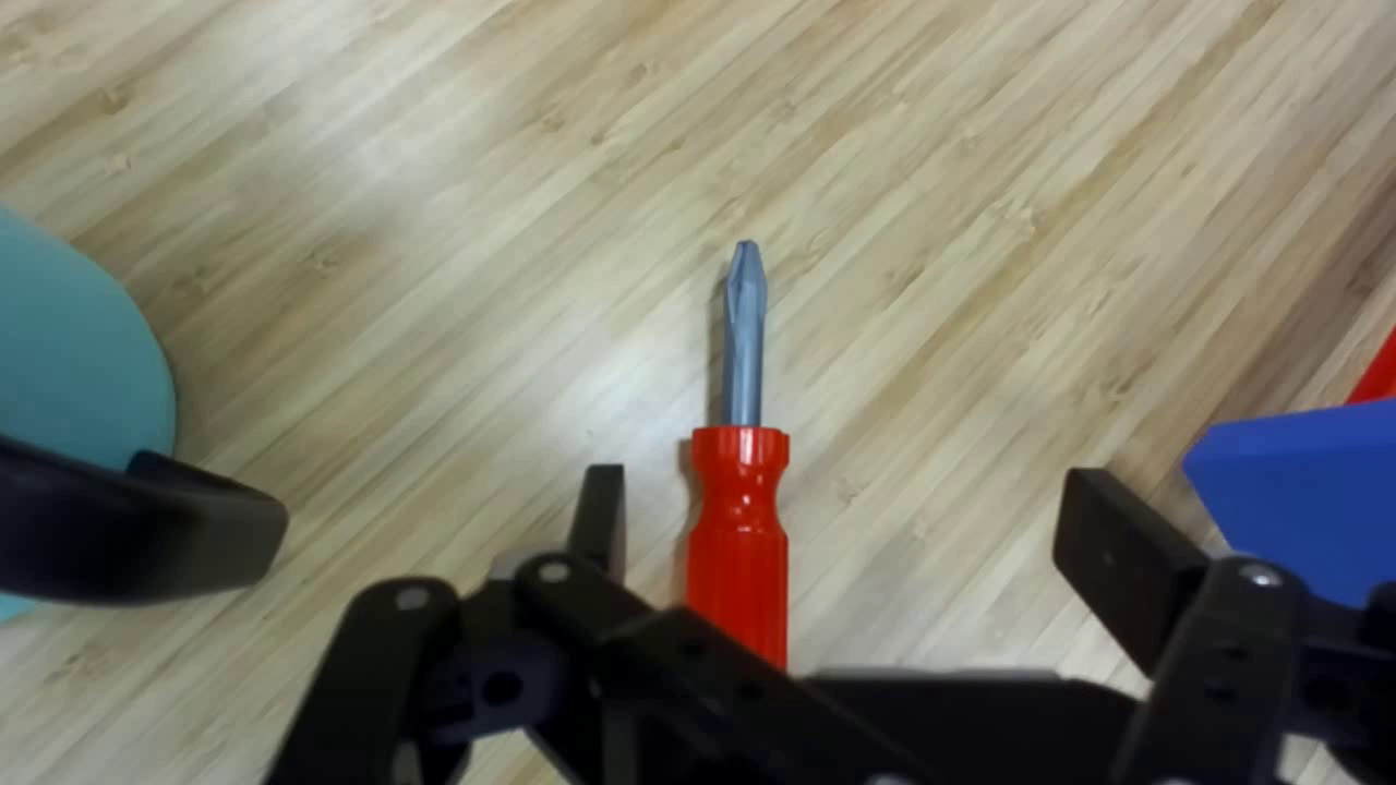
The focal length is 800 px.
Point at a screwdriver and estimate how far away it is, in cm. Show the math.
Pixel: (741, 514)
Edge pixels: (691, 454), (788, 454)
Apparent size = 788 - 691 = 97 px
True size: about 2.4 cm
Distance = focal length * true size / apparent size = 800 * 2.4 / 97 = 19.8 cm
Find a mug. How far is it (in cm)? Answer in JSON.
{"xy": [67, 350], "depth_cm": 14.2}
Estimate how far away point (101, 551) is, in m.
0.103
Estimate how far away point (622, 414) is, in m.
0.208
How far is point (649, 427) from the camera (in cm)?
20.9
